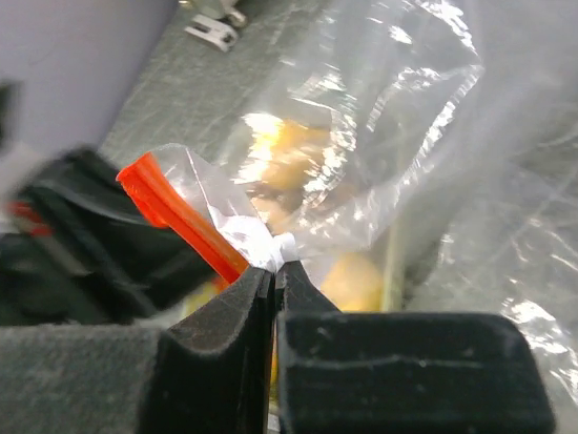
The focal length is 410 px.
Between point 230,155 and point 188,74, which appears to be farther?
point 188,74

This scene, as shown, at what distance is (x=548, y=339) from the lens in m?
0.342

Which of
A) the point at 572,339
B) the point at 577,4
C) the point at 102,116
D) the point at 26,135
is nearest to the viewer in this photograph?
the point at 572,339

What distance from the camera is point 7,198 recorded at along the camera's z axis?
0.634 feet

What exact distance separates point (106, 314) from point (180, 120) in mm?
496

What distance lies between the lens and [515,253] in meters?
0.375

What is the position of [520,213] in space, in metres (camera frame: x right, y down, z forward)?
(0.218, -0.003, 0.384)

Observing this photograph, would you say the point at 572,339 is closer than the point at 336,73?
Yes

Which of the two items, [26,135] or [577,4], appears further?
[26,135]

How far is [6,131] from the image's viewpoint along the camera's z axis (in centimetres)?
19.2

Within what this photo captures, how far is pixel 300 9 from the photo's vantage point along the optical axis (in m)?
0.623

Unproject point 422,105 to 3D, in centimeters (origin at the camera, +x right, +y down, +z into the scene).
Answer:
(15.3, -12.7, 46.5)

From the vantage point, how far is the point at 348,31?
56.3 cm

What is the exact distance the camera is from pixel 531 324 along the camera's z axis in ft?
1.150

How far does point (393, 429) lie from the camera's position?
0.039 metres

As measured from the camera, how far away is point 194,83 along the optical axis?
2.233 feet

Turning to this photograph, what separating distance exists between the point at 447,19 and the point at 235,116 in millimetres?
310

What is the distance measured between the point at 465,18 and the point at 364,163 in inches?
8.87

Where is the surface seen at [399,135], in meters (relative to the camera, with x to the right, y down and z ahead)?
(0.123, -0.091, 0.456)

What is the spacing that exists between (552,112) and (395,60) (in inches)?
7.52

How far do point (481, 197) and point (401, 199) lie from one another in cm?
8.0

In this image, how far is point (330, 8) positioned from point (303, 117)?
0.188 metres

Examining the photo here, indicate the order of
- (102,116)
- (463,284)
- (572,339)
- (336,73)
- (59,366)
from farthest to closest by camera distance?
(102,116)
(336,73)
(463,284)
(572,339)
(59,366)
